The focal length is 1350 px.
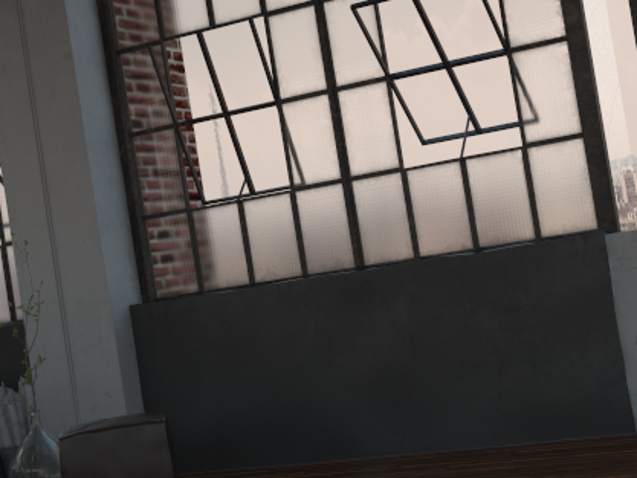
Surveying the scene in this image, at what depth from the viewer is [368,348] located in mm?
6509

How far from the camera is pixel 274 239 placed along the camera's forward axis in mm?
6887

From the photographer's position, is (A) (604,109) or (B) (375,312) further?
(A) (604,109)

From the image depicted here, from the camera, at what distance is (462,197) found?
21.1 feet

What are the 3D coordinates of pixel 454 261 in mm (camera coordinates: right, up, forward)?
(633, -106, 6307)

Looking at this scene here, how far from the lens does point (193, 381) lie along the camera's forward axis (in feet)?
22.8

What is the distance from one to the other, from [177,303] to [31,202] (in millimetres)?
963

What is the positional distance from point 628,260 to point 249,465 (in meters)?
2.18

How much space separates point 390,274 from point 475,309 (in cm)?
45

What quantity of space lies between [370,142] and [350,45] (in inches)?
19.4

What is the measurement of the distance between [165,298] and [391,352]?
1368 millimetres

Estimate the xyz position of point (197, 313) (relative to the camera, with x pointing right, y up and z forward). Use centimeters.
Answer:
(-62, -38, 692)

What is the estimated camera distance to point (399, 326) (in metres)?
6.43

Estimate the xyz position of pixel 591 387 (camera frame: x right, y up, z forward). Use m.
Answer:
(1.22, -0.66, 6.03)

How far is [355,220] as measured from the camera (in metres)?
6.67

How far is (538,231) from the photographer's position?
6.28 m

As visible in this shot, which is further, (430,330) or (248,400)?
(248,400)

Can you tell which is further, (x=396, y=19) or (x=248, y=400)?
(x=248, y=400)

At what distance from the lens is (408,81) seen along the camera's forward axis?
259 inches

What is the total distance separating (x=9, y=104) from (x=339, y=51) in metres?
1.82

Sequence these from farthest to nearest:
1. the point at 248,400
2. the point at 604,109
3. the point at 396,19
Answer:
the point at 604,109
the point at 248,400
the point at 396,19

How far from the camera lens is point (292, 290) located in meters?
6.67

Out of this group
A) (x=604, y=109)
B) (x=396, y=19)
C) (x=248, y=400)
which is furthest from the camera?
(x=604, y=109)
